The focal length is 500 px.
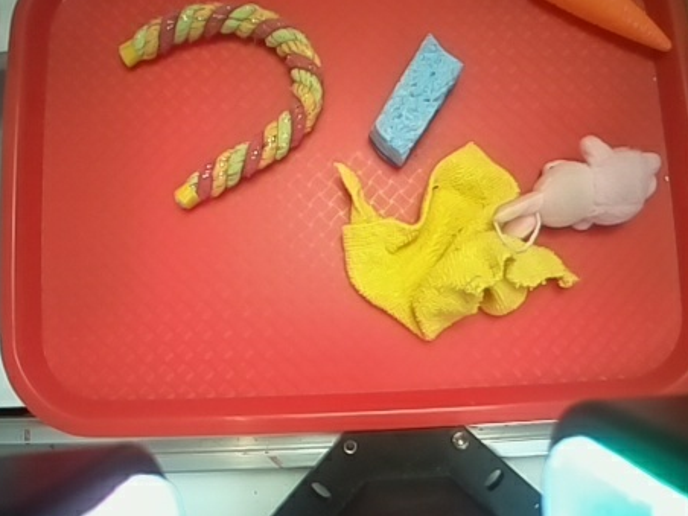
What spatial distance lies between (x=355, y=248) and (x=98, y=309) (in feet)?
0.505

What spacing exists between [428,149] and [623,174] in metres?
0.109

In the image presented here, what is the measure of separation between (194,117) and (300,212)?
8.7 cm

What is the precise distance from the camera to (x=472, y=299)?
243 millimetres

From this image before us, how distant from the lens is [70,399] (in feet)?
0.924

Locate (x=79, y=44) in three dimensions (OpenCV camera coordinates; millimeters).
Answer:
(-165, -133, 318)

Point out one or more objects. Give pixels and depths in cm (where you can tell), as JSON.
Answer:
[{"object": "pink bunny", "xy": [600, 186], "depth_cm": 26.4}, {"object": "red tray", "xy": [209, 367], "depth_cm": 28.6}, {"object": "yellow cloth", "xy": [448, 247]}]

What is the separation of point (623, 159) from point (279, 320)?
21.0 cm

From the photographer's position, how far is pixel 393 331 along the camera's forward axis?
286 mm

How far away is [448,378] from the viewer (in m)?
0.281

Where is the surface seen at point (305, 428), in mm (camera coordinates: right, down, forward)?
(-21, 92, 268)

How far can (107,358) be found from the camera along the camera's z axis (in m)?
0.289

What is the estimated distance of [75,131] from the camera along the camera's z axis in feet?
1.014

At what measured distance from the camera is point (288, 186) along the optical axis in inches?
11.81

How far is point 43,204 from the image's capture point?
303 mm
